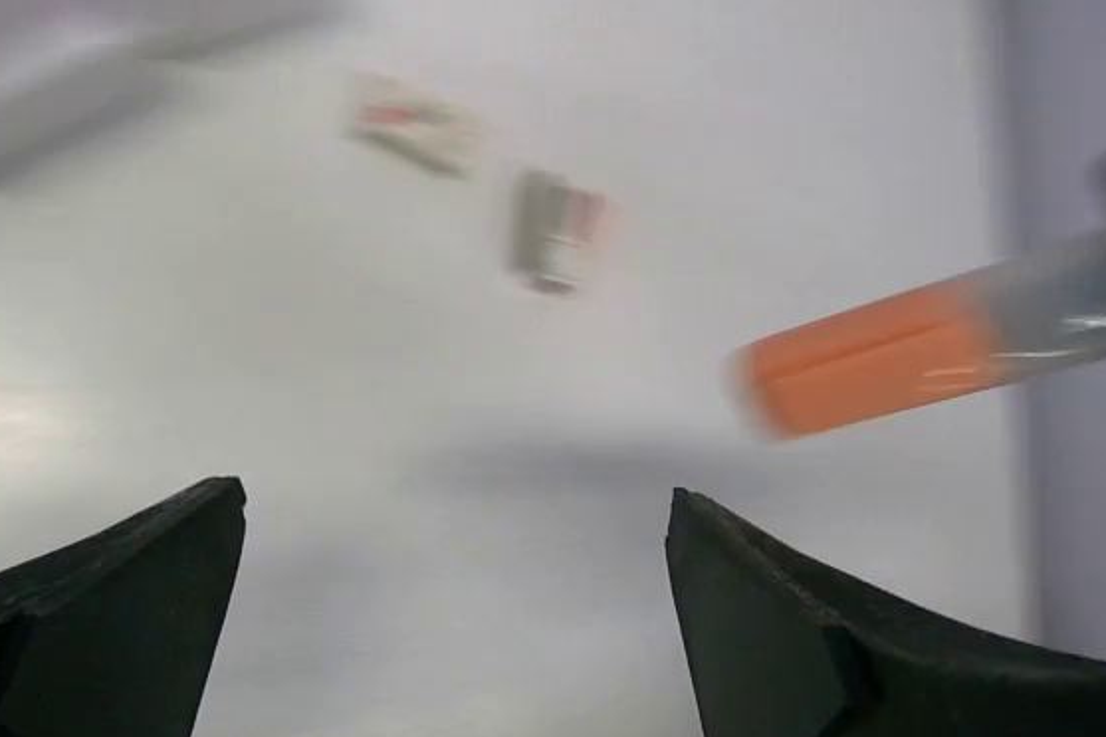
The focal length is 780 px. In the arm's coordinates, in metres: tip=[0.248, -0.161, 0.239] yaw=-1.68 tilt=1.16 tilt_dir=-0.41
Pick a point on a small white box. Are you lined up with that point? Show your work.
Small white box: at (2, 32)
Going straight down, the gripper lands at: (175, 530)
Error right in the picture ~ -0.085 m
Error up in the picture ~ 0.185 m
Picture right, in the arm's axes = (cos(yaw), sin(yaw)) = (cos(-1.68), sin(-1.68)) = (-0.109, -0.994)
Picture up, in the arm's axes = (-sin(yaw), cos(yaw)) = (0.994, -0.109)
Move = error right * picture right + error up * picture up = -0.085 * (-0.109, -0.994) + 0.185 * (0.994, -0.109) = (0.193, 0.064) m
Goal = tip + move = (0.248, -0.161) + (0.193, 0.064) = (0.441, -0.097) m
Distance to move = sqrt(0.193**2 + 0.064**2) = 0.203 m
Lined up (within 0.02 m)? 0.203 >= 0.02, so no
